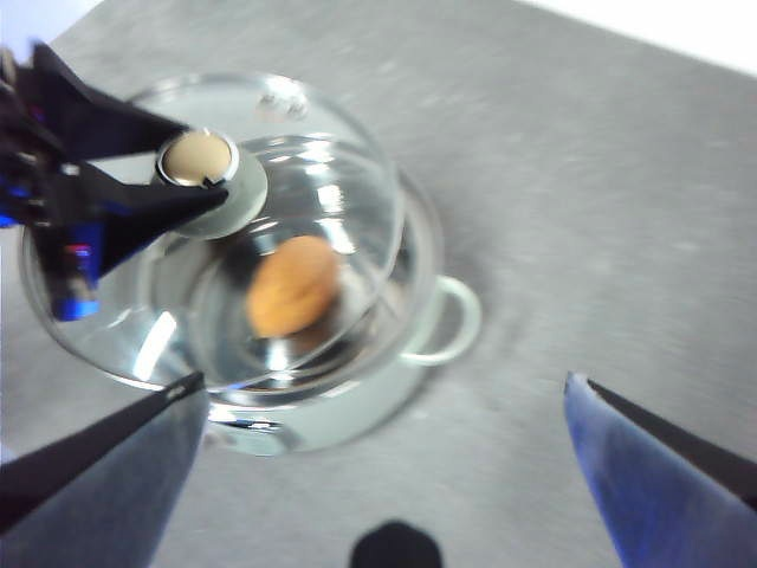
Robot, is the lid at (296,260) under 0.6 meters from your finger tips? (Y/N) Y
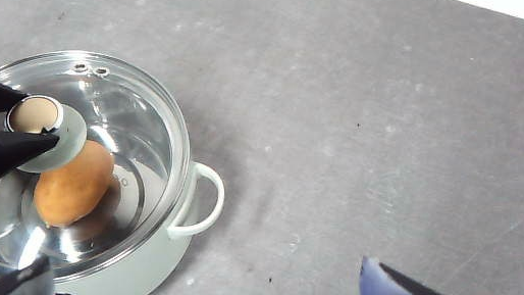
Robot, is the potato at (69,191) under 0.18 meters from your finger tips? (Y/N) N
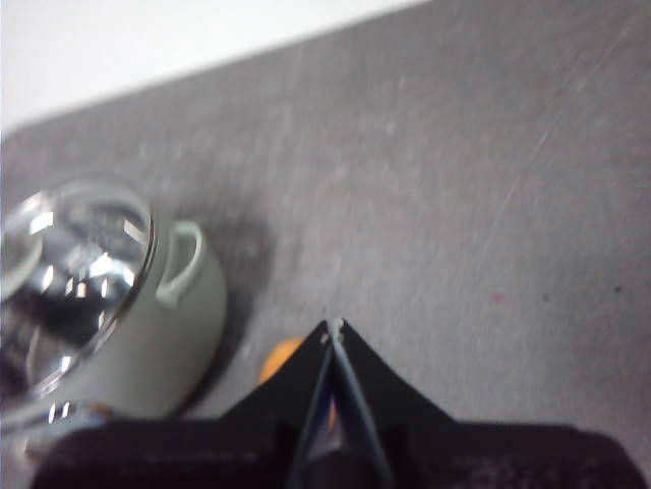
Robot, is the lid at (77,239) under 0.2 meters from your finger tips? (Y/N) N
